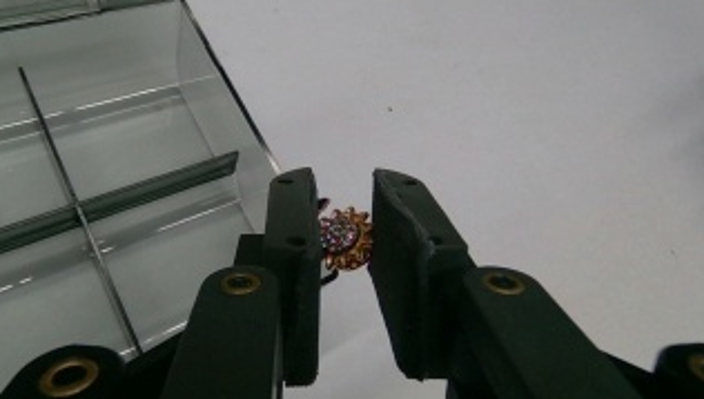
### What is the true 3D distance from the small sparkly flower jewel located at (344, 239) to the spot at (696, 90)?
37.3 cm.

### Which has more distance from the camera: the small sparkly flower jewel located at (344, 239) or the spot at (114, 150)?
The spot at (114, 150).

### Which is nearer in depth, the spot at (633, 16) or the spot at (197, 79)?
The spot at (197, 79).

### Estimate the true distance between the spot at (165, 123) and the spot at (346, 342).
11.9 cm.

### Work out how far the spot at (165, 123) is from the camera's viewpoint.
20.2 cm.

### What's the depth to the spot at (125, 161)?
18.8 cm.

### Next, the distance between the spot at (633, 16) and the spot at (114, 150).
38.3 cm.

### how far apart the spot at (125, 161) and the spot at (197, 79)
4.4 cm.

